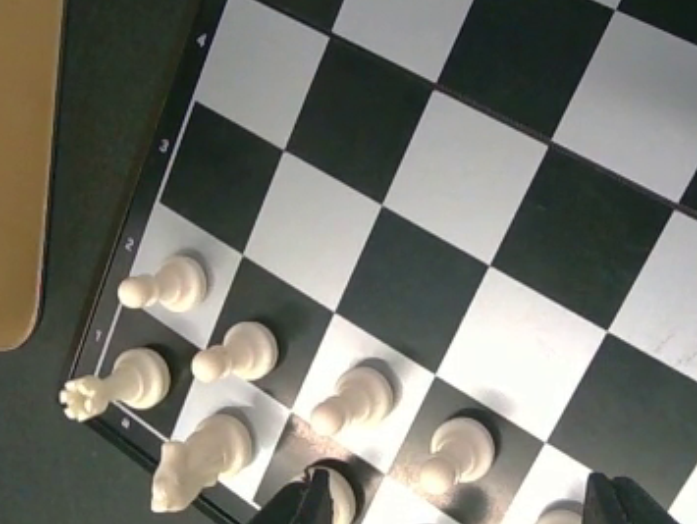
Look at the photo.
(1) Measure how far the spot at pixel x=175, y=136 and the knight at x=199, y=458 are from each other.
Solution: The spot at pixel x=175, y=136 and the knight at x=199, y=458 sit about 3.5 inches from each other.
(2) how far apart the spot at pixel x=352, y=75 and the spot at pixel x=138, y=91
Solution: The direct distance between the spot at pixel x=352, y=75 and the spot at pixel x=138, y=91 works out to 3.2 inches.
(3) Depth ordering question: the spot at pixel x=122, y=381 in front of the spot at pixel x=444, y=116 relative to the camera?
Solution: Nope
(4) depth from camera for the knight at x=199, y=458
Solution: The camera depth at the knight at x=199, y=458 is 8.1 inches.
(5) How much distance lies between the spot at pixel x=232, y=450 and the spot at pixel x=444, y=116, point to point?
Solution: The spot at pixel x=232, y=450 and the spot at pixel x=444, y=116 are 4.2 inches apart.
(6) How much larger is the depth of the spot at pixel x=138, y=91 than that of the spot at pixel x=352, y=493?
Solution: The distance from the camera to the spot at pixel x=138, y=91 exceeds that to the spot at pixel x=352, y=493 by 1.5 inches.
